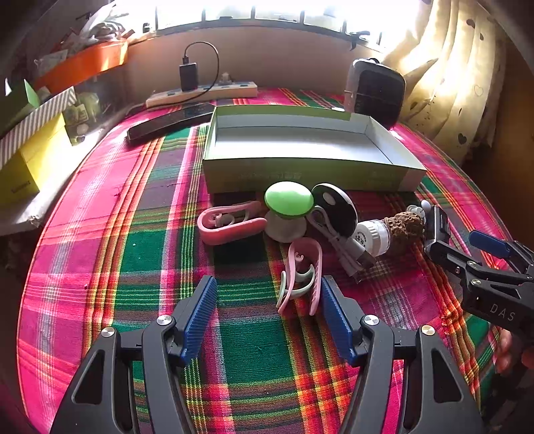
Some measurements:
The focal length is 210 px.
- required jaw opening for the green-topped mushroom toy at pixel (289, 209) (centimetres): 3
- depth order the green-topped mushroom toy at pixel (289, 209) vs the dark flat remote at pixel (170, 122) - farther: dark flat remote
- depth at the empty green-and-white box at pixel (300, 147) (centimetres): 24
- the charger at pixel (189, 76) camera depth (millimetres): 343
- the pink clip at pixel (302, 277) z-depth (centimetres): 12
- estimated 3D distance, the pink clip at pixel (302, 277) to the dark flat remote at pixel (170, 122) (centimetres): 30
